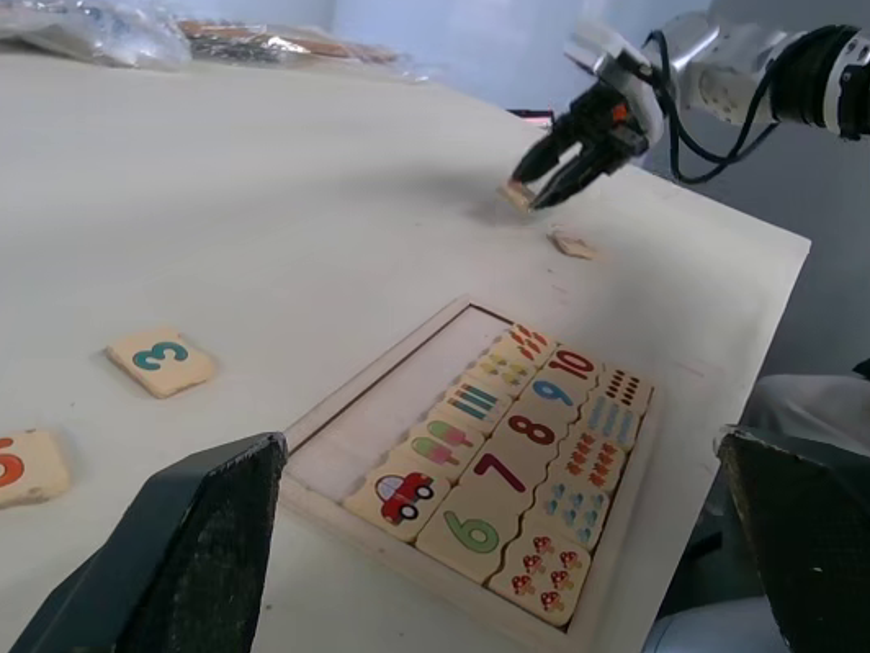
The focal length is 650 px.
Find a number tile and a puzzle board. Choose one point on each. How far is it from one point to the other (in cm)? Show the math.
Number tile: at (12, 470), depth ≈ 19.5 cm
Puzzle board: at (481, 457), depth ≈ 25.9 cm
Offset across the image ≈ 14.6 cm
Depth offset = 25.9 - 19.5 = 6.4 cm
Straight-line distance = √(offset across the image² + depth offset²) = √(14.6² + 6.4²) = 15.9 cm
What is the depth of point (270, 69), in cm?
72.6
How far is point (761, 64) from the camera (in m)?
0.464
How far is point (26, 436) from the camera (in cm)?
20.6
